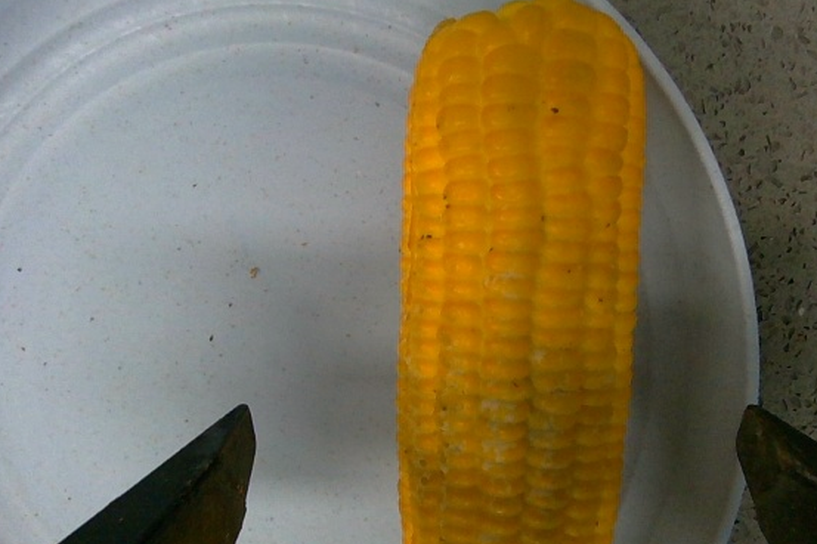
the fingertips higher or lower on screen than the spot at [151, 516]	Higher.
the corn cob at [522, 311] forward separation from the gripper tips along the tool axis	10mm.
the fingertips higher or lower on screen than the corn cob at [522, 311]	Lower.
